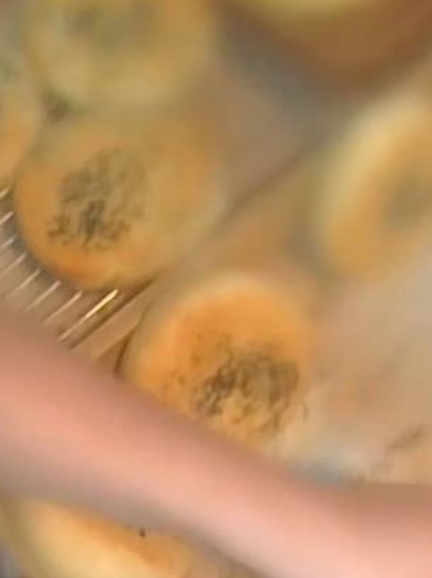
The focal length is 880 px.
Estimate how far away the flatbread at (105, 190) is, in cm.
50.6
